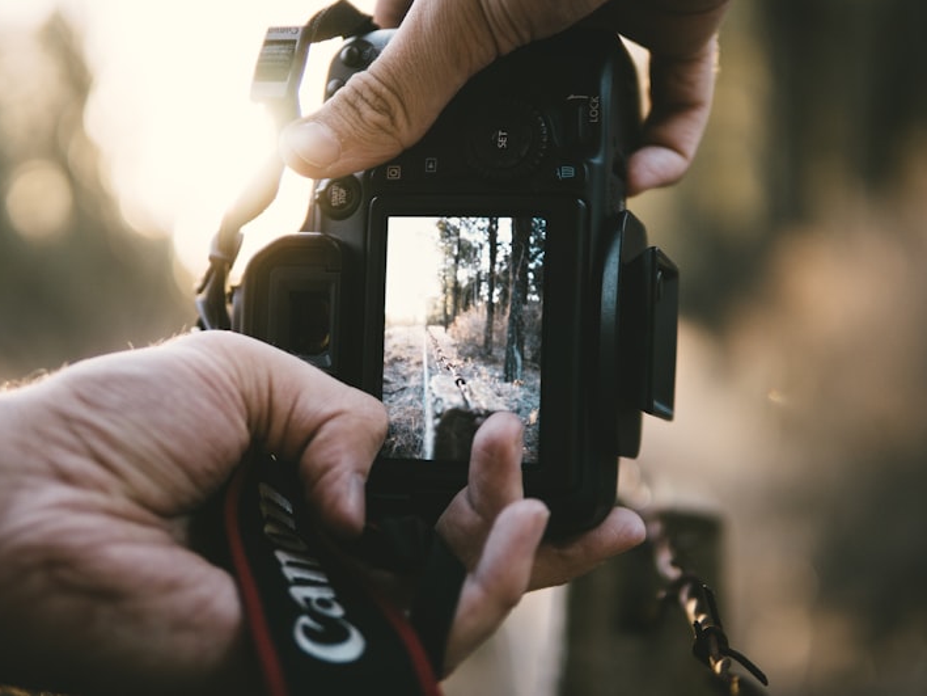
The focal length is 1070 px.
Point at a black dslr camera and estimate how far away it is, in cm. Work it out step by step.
Position in the image: (486, 281)
Edge pixels: (431, 521), (513, 53)
Size in the image = sqrt((513 - 431)^2 + (521 - 53)^2) = 475 px
Physical size ≈ 13.0 cm
Distance from the camera = focal length * physical size / size in the image = 1070 * 13.0 / 475 = 29.3 cm
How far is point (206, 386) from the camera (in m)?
0.25
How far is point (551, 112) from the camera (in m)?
0.30
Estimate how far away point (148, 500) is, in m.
0.25
